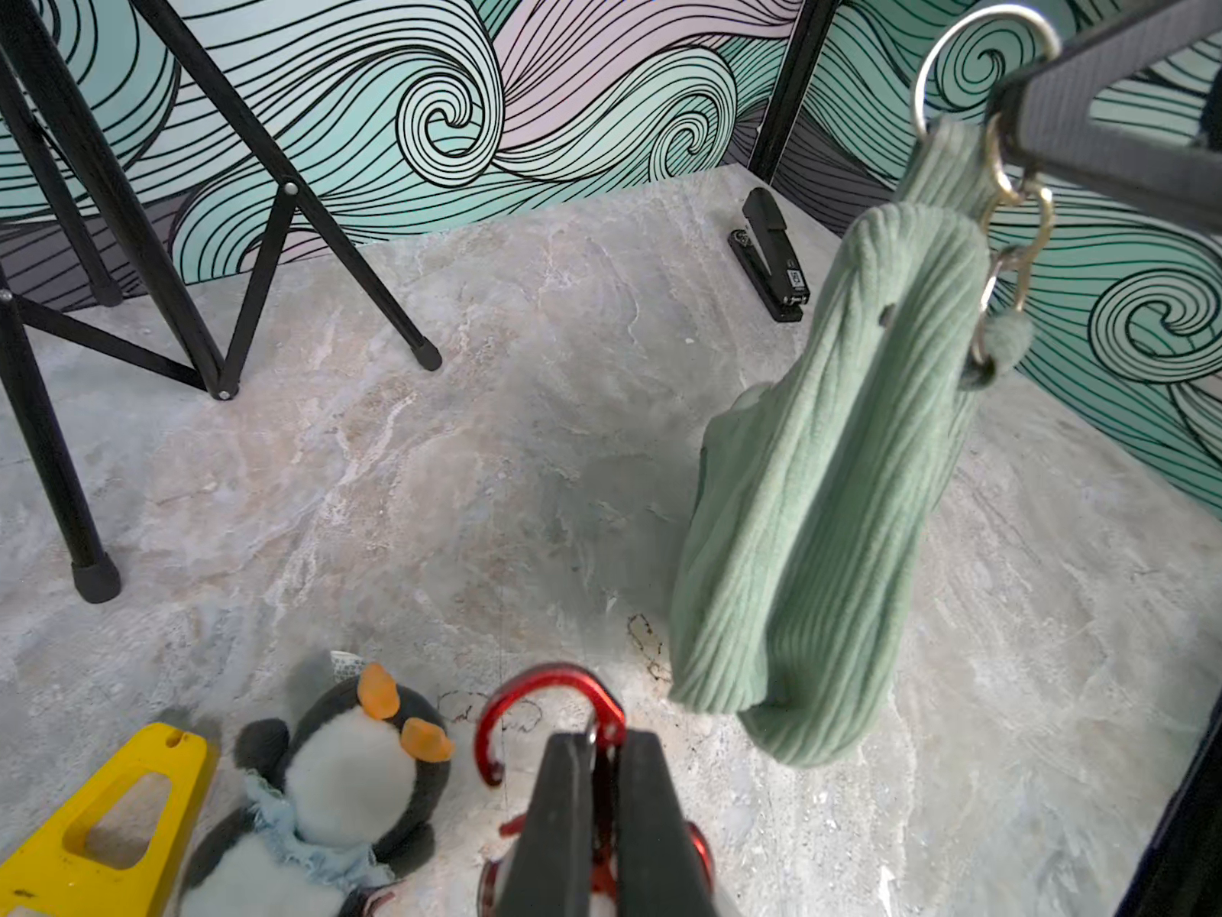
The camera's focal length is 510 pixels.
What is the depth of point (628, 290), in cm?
53.9
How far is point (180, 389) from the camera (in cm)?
38.6
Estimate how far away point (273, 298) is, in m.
0.456
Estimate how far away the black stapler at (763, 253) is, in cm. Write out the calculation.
Actual size: about 14.4 cm
Opposite edges: (745, 201), (789, 322)
Size in pixels = sqrt((789 - 745)^2 + (322 - 201)^2) = 129 px
Distance = focal length * actual size / size in pixels = 510 * 14.4 / 129 = 56.9 cm
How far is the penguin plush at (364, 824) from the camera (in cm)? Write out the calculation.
Actual size: about 8.4 cm
Opposite edges: (246, 777), (432, 851)
Size in pixels = sqrt((432 - 246)^2 + (851 - 777)^2) = 200 px
Distance = focal length * actual size / size in pixels = 510 * 8.4 / 200 = 21.4 cm
